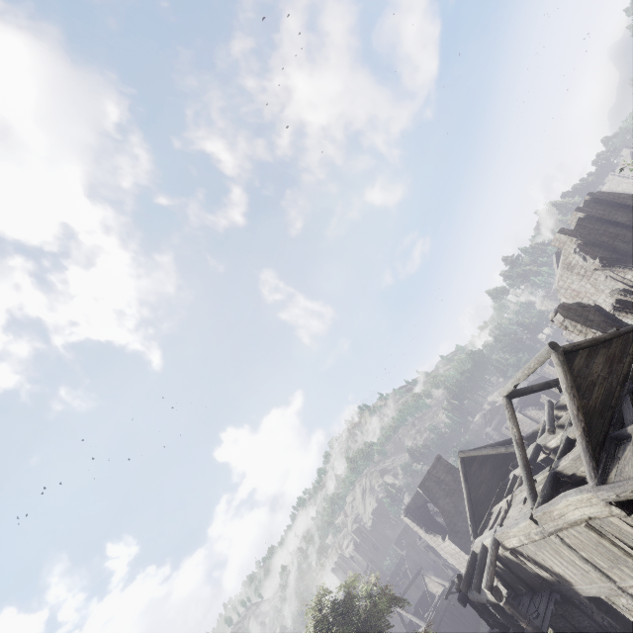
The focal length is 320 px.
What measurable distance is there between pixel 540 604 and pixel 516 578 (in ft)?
5.28

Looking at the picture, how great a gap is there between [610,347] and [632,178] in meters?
80.4

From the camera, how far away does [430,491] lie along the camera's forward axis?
30.2 metres

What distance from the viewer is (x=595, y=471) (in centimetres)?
1010

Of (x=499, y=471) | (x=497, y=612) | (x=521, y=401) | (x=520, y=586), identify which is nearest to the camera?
(x=497, y=612)

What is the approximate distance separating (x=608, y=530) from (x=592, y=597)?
6341 mm

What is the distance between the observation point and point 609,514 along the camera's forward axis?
32.1ft

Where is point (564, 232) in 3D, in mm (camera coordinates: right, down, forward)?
(21955, -7406, 28047)

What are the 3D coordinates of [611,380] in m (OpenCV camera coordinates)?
(11.35, 2.45, 12.16)

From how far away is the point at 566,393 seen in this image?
38.9 feet

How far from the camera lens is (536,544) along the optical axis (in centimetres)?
1415

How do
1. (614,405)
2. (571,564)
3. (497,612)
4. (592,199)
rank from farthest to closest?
(592,199) → (497,612) → (571,564) → (614,405)

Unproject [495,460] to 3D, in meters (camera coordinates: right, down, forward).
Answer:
(13.18, 10.62, 23.36)

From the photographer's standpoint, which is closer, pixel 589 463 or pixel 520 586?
pixel 589 463

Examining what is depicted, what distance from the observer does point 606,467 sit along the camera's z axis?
10.1 metres

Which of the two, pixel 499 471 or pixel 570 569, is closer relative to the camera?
pixel 570 569

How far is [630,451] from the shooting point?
9633 millimetres

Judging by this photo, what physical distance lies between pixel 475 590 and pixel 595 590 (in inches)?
244

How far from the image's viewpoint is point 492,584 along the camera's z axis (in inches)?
604

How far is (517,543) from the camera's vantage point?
15062 mm

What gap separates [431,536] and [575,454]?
23.8 metres

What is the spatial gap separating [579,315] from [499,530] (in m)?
12.7

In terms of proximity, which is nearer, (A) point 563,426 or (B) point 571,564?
(B) point 571,564
